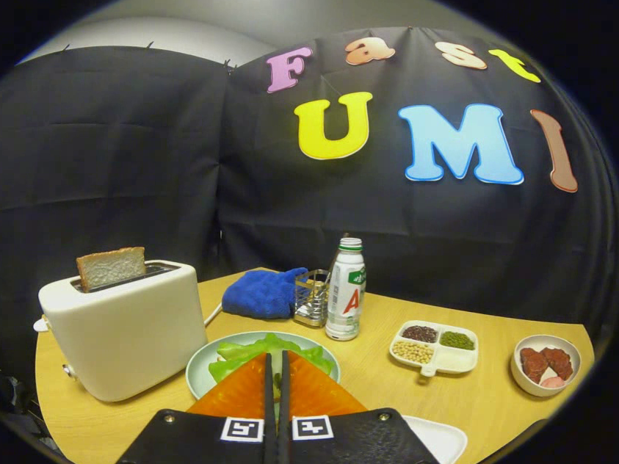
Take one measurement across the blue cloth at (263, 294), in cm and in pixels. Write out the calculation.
Real size: about 16.0 cm
Edges: (223, 296), (295, 293)
Size in the image = sqrt((295 - 223)^2 + (296 - 293)^2) = 72 px
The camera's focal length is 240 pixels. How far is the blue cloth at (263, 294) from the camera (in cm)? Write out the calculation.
Distance from the camera = focal length * real size / size in the image = 240 * 16.0 / 72 = 53.3 cm
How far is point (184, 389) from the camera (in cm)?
26.5
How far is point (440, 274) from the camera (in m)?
0.550
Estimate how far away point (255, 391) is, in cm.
9.6
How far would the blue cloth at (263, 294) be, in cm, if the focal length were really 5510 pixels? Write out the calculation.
Distance from the camera = focal length * real size / size in the image = 5510 * 16.0 / 72 = 1224.4 cm
